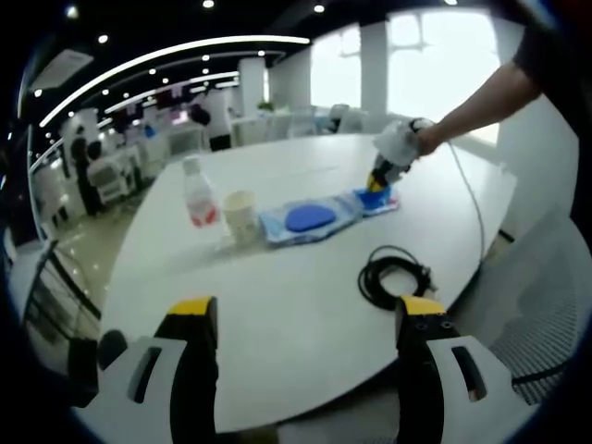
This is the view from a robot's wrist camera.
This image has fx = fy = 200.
[request] The plastic bottle is where the blue disc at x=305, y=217 has to end up. Which way does it move, left or right?
a. left
b. right
[reply] a.
[request] What displacement of the plastic bottle at x=200, y=201, in camera-frame left/right, up/down and forward/back, would make it coincide with the paper cup at x=241, y=217?
a. left 0.060 m, down 0.027 m and forward 0.040 m
b. right 0.060 m, down 0.027 m and forward 0.040 m
c. right 0.060 m, up 0.027 m and forward 0.040 m
d. left 0.060 m, up 0.027 m and forward 0.040 m
[reply] b.
